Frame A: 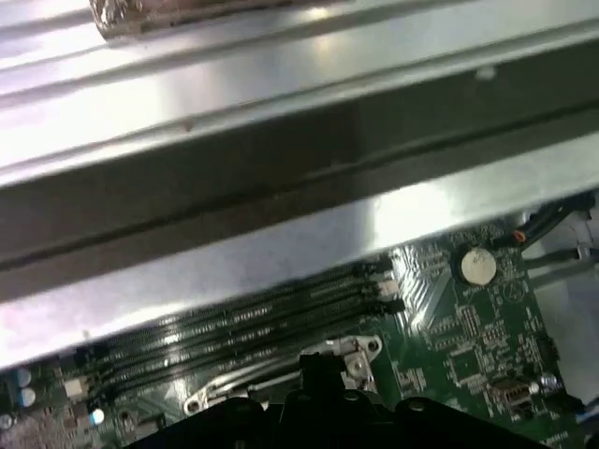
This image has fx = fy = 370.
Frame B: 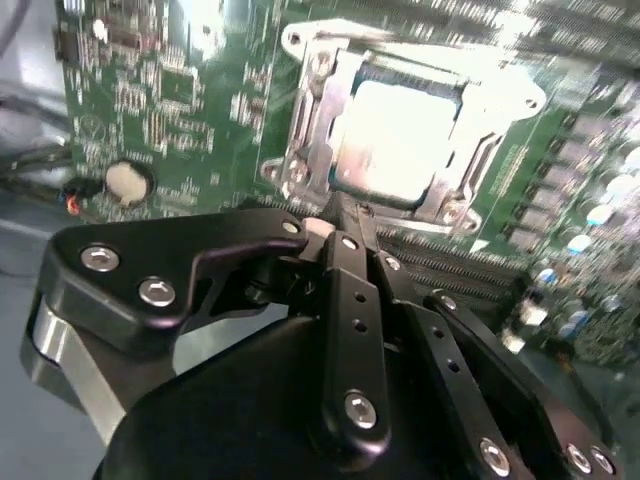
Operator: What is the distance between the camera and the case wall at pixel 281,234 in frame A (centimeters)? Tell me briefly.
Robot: Approximately 4.3cm.
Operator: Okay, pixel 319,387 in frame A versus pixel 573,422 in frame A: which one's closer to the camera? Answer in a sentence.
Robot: It's pixel 319,387 in frame A.
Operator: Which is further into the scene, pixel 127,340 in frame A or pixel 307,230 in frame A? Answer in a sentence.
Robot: Pixel 127,340 in frame A is the more distant one.
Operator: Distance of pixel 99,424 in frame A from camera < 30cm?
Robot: Yes.
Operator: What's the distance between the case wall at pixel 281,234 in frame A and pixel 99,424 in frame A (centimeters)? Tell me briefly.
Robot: Estimated: 18.9cm.
